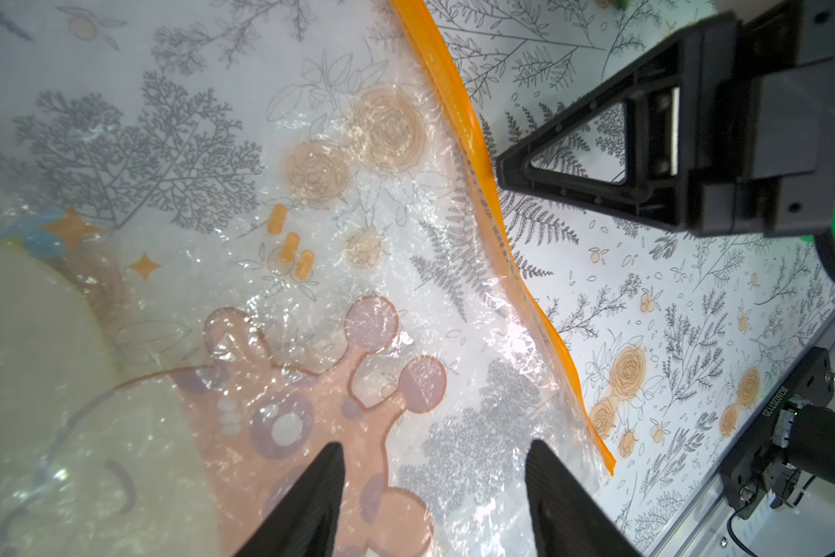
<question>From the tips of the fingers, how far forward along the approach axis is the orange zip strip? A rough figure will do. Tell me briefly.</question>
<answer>132mm or so.</answer>
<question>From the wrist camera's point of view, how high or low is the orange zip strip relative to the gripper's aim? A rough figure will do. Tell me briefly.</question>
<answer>About 118mm up.</answer>
